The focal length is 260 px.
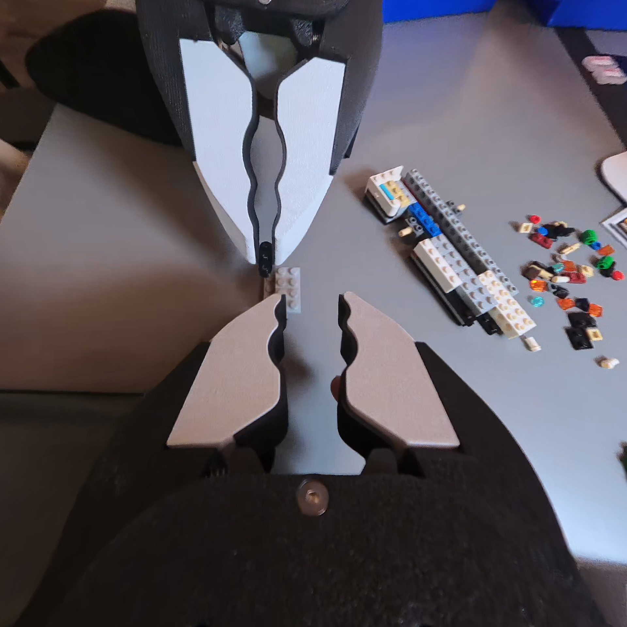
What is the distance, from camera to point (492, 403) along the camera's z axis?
17.2 centimetres

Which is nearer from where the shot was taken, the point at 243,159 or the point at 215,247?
the point at 243,159

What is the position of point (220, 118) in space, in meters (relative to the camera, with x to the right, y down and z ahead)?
(-0.040, -0.084, 0.114)

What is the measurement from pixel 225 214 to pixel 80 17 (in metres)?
0.304

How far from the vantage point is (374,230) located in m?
0.213

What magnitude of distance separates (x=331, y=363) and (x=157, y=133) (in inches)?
9.21

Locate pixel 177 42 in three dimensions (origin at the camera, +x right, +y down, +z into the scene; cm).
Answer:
(-5.2, -10.4, 10.1)

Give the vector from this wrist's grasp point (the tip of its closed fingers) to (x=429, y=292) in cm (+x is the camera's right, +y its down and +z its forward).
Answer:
(8.7, -0.7, 5.3)

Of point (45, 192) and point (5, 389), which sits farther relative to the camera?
point (45, 192)

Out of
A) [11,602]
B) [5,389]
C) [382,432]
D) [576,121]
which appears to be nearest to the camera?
[382,432]

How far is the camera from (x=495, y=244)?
0.718 feet

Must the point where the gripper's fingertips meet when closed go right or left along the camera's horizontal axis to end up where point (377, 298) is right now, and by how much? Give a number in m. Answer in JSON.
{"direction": "right", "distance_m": 0.047}

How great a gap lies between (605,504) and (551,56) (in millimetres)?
491

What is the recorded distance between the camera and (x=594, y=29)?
36.9 centimetres

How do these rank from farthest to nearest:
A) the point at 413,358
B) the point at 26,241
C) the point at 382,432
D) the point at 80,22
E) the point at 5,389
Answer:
the point at 80,22
the point at 26,241
the point at 5,389
the point at 413,358
the point at 382,432

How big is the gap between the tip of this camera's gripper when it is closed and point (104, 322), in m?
0.135

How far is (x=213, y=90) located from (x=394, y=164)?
0.181 m

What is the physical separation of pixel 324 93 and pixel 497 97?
0.305m

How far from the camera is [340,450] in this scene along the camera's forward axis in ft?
0.506

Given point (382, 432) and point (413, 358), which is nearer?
point (382, 432)

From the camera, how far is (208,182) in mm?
125

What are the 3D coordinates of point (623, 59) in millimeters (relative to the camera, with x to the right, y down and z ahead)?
(411, -336, 348)

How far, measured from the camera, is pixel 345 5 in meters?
0.097

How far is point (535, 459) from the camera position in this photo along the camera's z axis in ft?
0.532

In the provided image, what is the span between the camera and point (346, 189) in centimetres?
22.5

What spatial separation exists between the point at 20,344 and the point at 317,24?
22.8cm

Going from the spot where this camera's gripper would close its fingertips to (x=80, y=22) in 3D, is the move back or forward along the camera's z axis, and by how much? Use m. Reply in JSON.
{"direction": "forward", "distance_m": 0.096}
